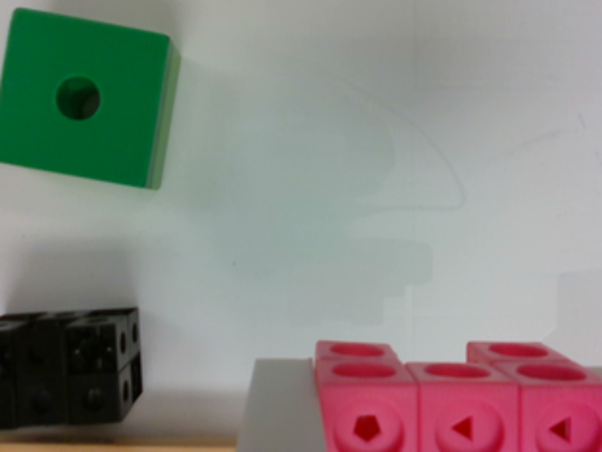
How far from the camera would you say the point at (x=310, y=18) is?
25.2 centimeters.

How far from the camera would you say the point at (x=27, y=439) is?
24.7 centimeters.

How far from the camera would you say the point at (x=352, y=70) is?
25.3 centimeters.

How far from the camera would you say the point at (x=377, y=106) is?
25.4 centimeters.

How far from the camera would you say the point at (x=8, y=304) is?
24.9 centimeters.

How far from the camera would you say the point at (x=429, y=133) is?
25.5 centimeters.

